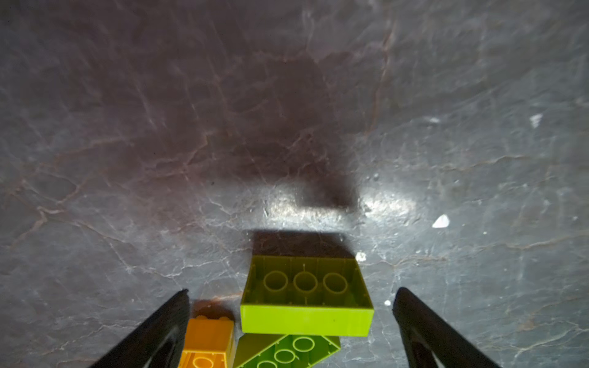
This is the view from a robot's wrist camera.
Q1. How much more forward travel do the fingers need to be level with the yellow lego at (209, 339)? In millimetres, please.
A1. Around 15 millimetres to go.

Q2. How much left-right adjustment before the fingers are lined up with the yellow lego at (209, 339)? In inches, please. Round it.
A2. Close to 2 inches left.

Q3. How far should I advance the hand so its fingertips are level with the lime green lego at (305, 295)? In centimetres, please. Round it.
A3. Around 1 centimetre to go.

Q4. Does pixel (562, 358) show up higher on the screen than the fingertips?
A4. No.

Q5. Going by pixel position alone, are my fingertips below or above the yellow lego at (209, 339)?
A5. The fingertips appear above the yellow lego at (209, 339) in the shot.

